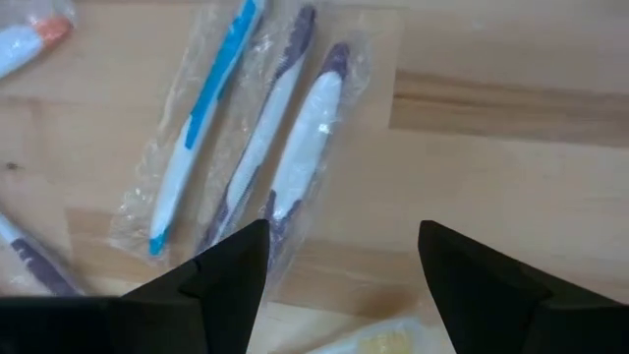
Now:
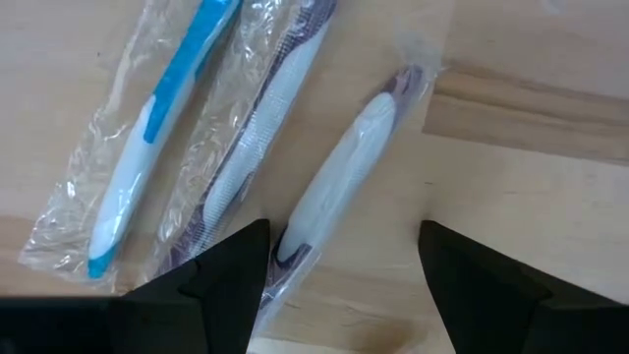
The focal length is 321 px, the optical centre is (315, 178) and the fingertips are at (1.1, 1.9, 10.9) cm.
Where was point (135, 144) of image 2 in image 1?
[179, 150]
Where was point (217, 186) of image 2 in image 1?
[236, 178]
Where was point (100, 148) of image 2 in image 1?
[156, 156]
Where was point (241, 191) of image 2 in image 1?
[252, 181]
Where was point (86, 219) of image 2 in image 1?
[148, 210]
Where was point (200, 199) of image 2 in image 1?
[224, 188]
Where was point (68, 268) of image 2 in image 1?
[137, 248]
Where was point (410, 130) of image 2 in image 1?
[377, 127]
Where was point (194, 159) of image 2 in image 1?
[219, 162]
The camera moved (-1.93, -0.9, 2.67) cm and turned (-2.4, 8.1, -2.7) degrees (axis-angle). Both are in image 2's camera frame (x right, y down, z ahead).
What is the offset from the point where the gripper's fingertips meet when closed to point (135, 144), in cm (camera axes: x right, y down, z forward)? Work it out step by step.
Match in image 1: (179, 150)
Lens distortion: small
With the camera's turn undone = (179, 150) rotated by (2.4, -8.1, 2.7) degrees = (123, 126)
Parallax in y = 126 - 144 = -18 px
Pixels from centre = 126 - 178 = -52 px
Depth = (focal length · move down - pixels from centre · move ahead) / parallax = (321 · (-0.9) - (-52) · 2.67) / (-18) = (-288.9 - (-138.84)) / (-18) = -150.06 / (-18) = 8.3 cm
Right of the camera = (x - centre x) · depth / focal length = (135 - 315) · 8.3 / 321 = -4.7 cm
Down from the camera = (y - centre y) · depth / focal length = (144 - 178) · 8.3 / 321 = -0.9 cm
From the fingertips = (right, down, depth) - fingertips = (-4.7, -0.9, 8.3) - (1.1, 1.9, 10.9) = (-5.8, -2.8, -2.6) cm
If I closed now, would that point be between the fingertips? no
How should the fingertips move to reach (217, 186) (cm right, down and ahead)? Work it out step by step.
Match in image 1: (236, 178)
Lens distortion: small
With the camera's turn undone = (236, 178) rotated by (2.4, -8.1, 2.7) degrees = (186, 159)
Parallax in x = 186 - 217 = -31 px
Pixels from centre = 186 - 315 = -129 px
Depth = (focal length · move right - pixels from centre · move ahead) / parallax = (321 · (-1.93) - (-129) · 2.67) / (-31) = (-619.53 - (-344.43)) / (-31) = -275.1 / (-31) = 8.9 cm
Right of the camera = (x - centre x) · depth / focal length = (217 - 315) · 8.9 / 321 = -2.7 cm
Down from the camera = (y - centre y) · depth / focal length = (186 - 178) · 8.9 / 321 = 0.2 cm
From the fingertips = (right, down, depth) - fingertips = (-2.7, 0.2, 8.9) - (1.1, 1.9, 10.9) = (-3.8, -1.7, -2.0) cm
If I closed now, would that point be between the fingertips? no
